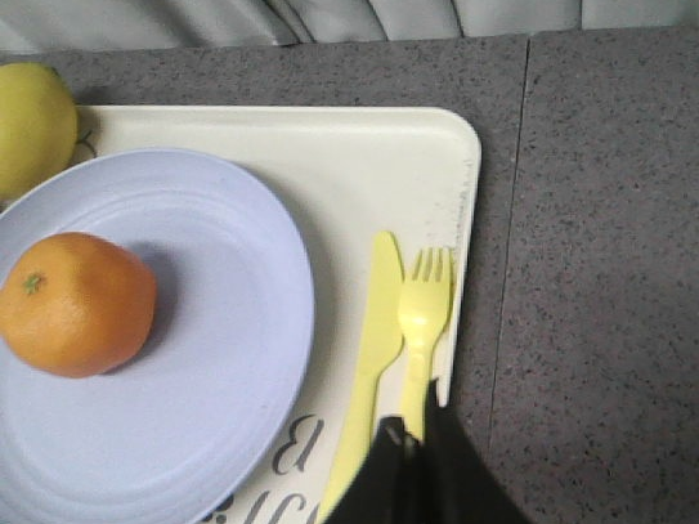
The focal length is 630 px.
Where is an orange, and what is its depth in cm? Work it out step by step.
Pixel: (79, 296)
Endpoints: (45, 370), (109, 242)
Apparent size = sqrt((109 - 45)^2 + (370 - 242)^2) = 143 px
Actual size ≈ 6.7 cm
Distance from the camera = focal length * actual size / apparent size = 630 * 6.7 / 143 = 29.5 cm
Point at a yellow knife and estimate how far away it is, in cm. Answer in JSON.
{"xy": [381, 339], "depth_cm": 32.0}
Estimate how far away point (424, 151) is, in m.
0.359
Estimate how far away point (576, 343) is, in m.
0.306
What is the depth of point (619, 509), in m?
0.275
